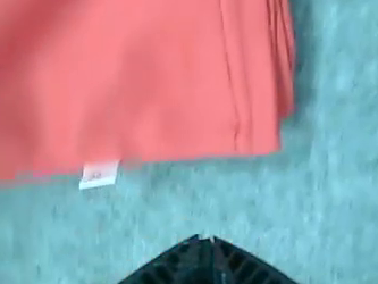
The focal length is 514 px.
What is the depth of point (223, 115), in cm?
21.9
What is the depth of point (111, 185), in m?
0.240
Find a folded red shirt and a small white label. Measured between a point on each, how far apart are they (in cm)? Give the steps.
Folded red shirt: pixel (81, 31), depth ≈ 21.3 cm
Small white label: pixel (97, 175), depth ≈ 23.9 cm
Gap across the image ≈ 6.0 cm
Depth gap = 23.9 - 21.3 = 2.6 cm
Distance = √(gap across the image² + depth gap²) = √(6.0² + 2.6²) = 6.5 cm
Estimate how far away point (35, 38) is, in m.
0.214
